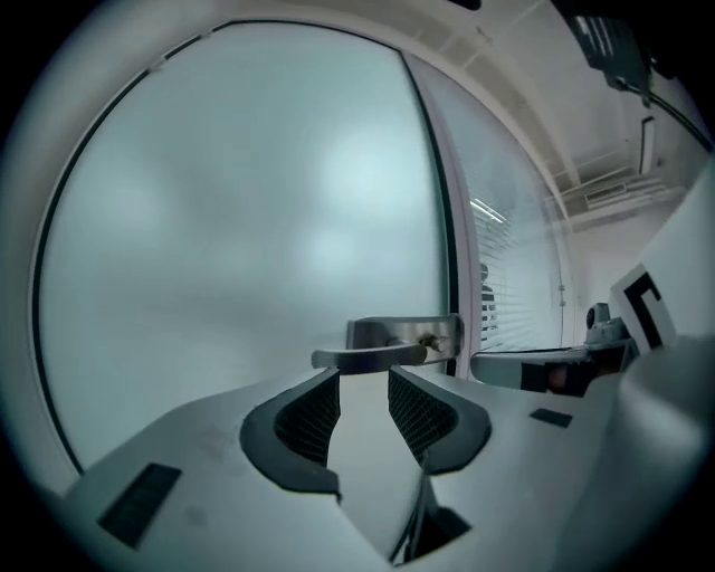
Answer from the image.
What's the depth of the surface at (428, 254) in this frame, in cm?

I'd say 27.0 cm.

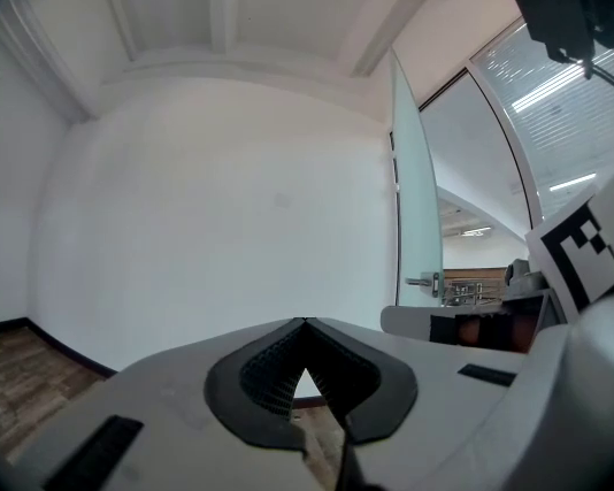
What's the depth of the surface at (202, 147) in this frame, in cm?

I'd say 97.1 cm.

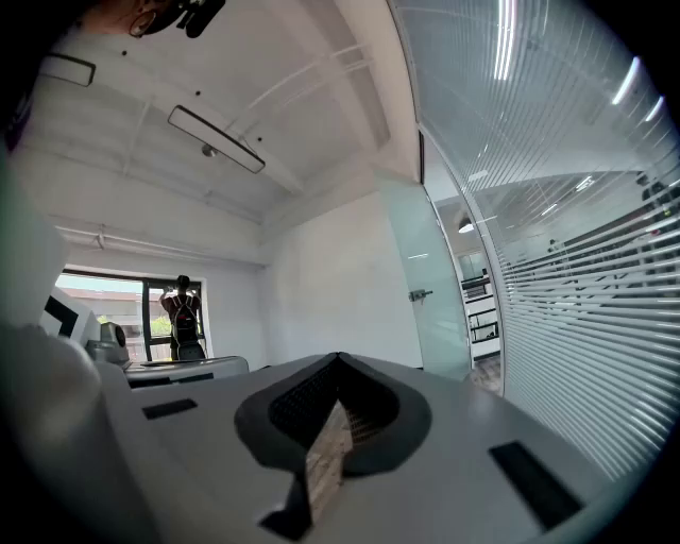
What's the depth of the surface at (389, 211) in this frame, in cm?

I'd say 131.4 cm.

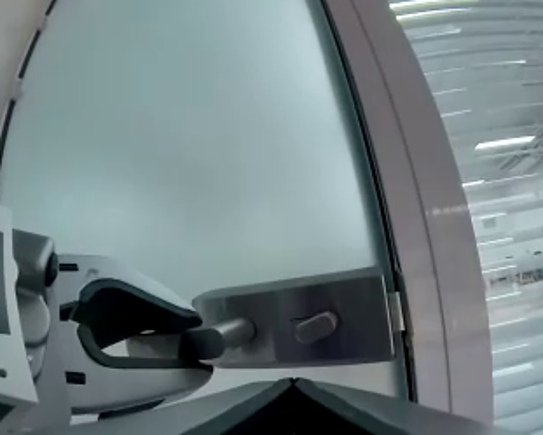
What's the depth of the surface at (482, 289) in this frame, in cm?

I'd say 14.1 cm.

